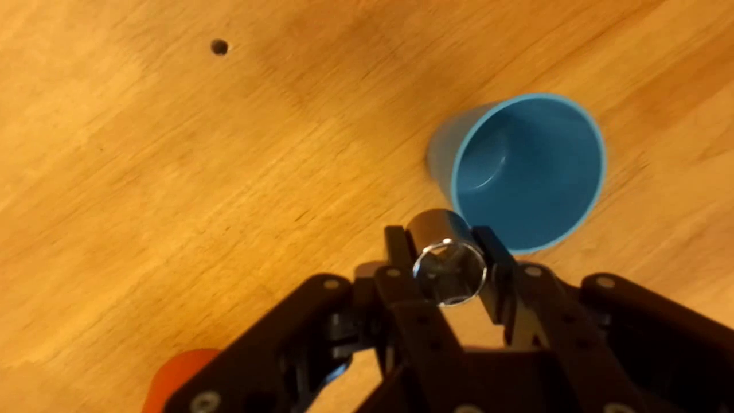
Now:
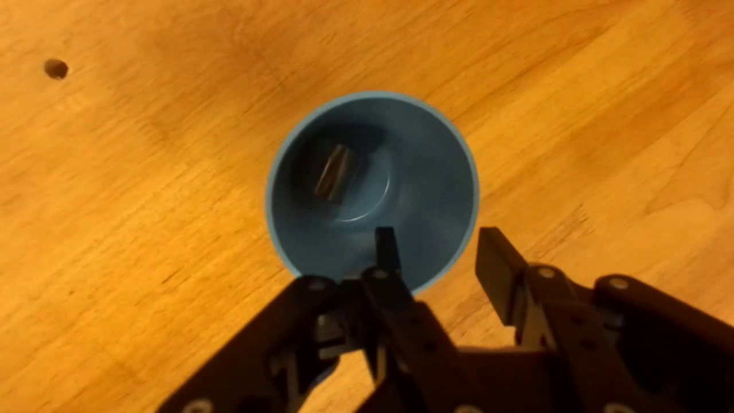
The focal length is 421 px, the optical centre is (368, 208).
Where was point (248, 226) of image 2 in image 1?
[362, 174]
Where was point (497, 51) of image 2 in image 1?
[576, 16]
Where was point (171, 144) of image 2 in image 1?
[305, 106]
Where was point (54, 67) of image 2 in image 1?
[217, 45]
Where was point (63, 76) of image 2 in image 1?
[224, 52]
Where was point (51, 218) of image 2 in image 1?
[214, 168]
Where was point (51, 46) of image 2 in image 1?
[216, 28]
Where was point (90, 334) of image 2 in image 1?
[241, 261]
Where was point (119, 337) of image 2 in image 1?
[263, 264]
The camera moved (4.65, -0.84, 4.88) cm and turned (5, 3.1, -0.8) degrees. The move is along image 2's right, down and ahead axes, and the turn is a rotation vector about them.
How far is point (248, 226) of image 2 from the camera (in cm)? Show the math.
In image 1: (362, 174)
Lens distortion: small
With the camera's turn undone = (362, 174) rotated by (-5, -3.1, 0.8) degrees = (339, 211)
Shift in x = 339 − 248 = 91 px
Pixels from centre = 339 − 368 = -29 px
Depth = (focal length × move right − pixels from centre × move ahead) / shift = (421 × 4.65 − (-29) × 4.88) / 91 = (1957.65 − (-141.52)) / 91 = 2099.17 / 91 = 23.1 cm
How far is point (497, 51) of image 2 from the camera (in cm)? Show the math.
In image 1: (576, 16)
Lens distortion: small
With the camera's turn undone = (576, 16) rotated by (-5, -3.1, 0.8) degrees = (544, 65)
Shift in x = 544 − 497 = 47 px
Pixels from centre = 544 − 368 = 176 px
Depth = (focal length × move right − pixels from centre × move ahead) / shift = (421 × 4.65 − 176 × 4.88) / 47 = (1957.65 − 858.88) / 47 = 1098.77 / 47 = 23.4 cm
